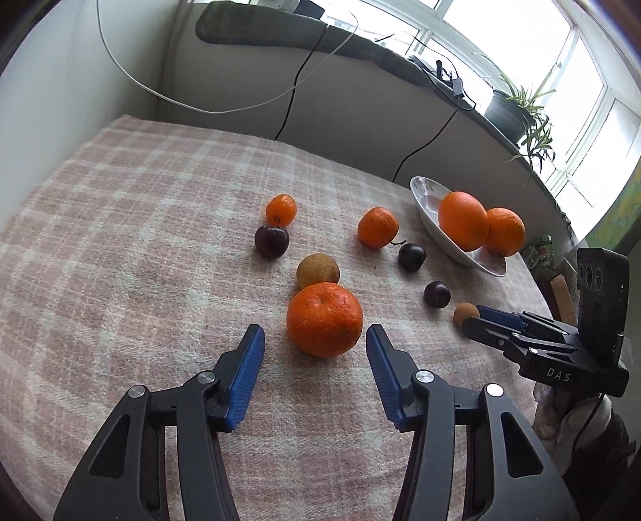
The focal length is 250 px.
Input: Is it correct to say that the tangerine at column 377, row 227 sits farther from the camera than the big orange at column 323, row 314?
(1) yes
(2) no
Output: 1
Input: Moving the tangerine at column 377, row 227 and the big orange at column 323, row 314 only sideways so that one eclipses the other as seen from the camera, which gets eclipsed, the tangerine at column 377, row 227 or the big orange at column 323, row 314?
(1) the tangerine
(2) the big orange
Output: 1
